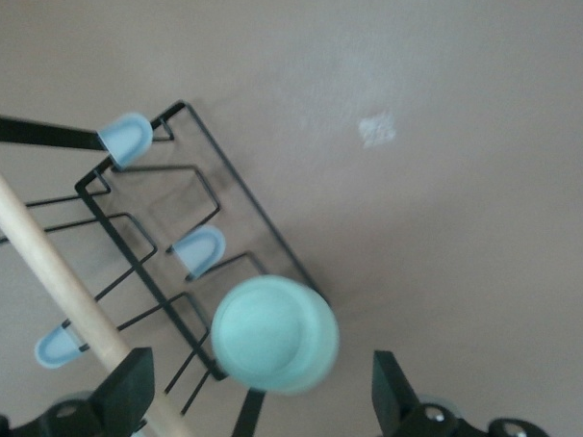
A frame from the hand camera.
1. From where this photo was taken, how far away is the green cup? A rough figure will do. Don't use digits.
Twenty centimetres.
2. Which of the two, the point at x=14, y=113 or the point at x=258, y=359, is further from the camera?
The point at x=14, y=113.
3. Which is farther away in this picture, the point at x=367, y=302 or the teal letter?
Not in the image.
